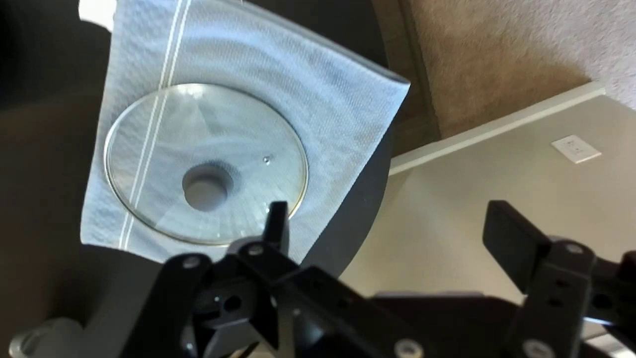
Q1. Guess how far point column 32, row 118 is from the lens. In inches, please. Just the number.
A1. 17.2

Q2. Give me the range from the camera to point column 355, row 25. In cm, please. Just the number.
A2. 42.9

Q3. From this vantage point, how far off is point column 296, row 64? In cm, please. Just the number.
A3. 43.5

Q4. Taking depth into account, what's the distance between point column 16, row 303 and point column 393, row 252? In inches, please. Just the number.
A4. 40.0

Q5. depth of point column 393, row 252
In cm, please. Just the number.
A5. 127.7

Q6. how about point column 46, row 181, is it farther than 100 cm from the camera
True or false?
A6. False

